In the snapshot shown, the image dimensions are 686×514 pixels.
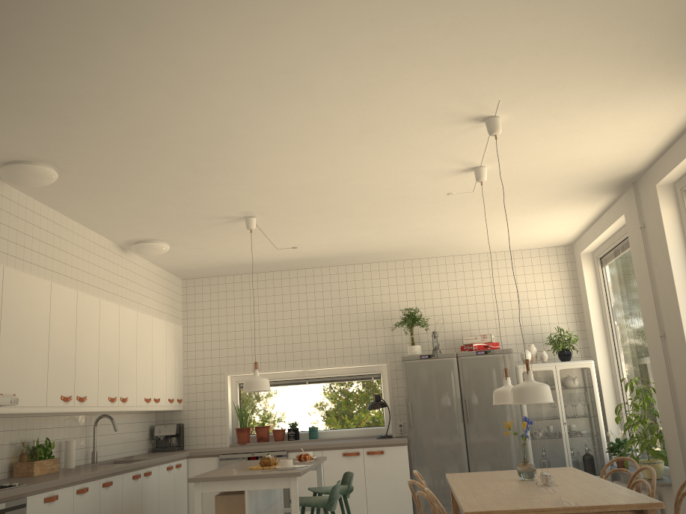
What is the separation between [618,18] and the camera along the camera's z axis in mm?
3015

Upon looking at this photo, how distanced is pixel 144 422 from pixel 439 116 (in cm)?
511

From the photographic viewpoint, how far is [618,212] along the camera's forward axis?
593 centimetres

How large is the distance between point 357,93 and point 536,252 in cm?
463

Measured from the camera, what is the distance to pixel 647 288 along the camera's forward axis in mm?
5408

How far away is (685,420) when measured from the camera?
4.91m

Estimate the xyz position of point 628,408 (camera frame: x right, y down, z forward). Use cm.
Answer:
(286, 151, 671)

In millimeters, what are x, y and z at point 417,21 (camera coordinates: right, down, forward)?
(326, -1041, 2918)

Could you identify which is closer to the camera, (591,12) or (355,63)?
(591,12)

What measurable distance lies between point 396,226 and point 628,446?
9.16 feet

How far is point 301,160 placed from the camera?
4.44 m

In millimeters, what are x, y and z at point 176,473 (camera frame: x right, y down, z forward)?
(-1653, 2144, 6573)

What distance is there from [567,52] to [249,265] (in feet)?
15.8

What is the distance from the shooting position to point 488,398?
22.3 feet

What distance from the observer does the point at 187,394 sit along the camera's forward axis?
7635mm

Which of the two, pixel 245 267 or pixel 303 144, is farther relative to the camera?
pixel 245 267

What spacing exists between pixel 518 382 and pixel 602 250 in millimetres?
1634

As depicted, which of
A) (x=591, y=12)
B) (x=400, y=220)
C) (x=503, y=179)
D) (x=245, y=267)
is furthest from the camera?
(x=245, y=267)

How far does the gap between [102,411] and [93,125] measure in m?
2.87

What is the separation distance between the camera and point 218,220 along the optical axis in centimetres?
565

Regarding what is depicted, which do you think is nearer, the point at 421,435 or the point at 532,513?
the point at 532,513

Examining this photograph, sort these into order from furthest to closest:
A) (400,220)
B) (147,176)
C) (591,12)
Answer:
(400,220) > (147,176) > (591,12)

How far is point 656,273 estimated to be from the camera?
17.0 ft
